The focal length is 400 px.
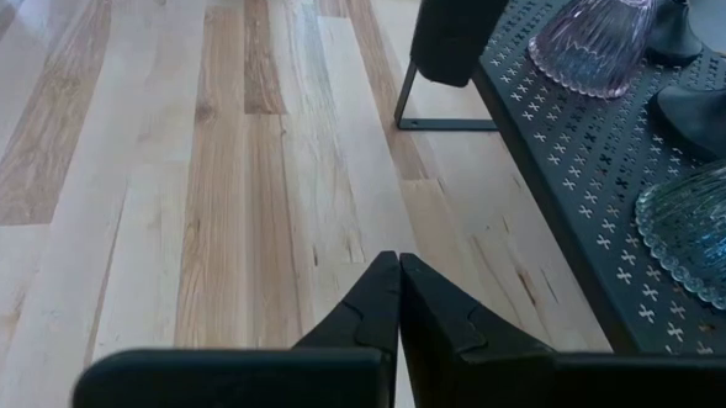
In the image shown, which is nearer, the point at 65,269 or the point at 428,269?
the point at 428,269

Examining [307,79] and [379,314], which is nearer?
[379,314]

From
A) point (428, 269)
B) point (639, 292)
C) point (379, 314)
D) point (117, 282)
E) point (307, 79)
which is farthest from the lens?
point (307, 79)

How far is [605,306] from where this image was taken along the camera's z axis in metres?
0.156

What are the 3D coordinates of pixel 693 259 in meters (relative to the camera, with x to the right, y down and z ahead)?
(0.138, 0.023, 0.167)

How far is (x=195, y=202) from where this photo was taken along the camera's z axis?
11.96 inches

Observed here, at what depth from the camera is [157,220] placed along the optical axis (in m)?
0.289

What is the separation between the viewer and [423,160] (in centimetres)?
37.6

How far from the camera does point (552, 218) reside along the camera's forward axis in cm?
18.3

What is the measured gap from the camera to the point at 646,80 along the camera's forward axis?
265 mm

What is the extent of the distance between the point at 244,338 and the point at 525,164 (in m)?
0.194

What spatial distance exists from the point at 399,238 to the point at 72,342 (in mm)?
223

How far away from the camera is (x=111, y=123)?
33.5 cm

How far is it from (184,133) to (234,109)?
0.053 m

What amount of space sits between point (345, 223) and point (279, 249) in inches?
2.22

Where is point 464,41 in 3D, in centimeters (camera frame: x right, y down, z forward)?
(3.9, -6.3, 15.6)

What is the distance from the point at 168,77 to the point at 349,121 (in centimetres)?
17.9

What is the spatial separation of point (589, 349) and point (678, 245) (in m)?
0.153

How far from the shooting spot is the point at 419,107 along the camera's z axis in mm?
421

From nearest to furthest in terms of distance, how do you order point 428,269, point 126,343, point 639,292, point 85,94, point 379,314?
1. point 379,314
2. point 428,269
3. point 639,292
4. point 126,343
5. point 85,94

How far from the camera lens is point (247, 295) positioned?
269 mm

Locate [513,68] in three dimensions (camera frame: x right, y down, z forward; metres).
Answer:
(0.092, -0.083, 0.244)

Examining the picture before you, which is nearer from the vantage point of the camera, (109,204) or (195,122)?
(109,204)
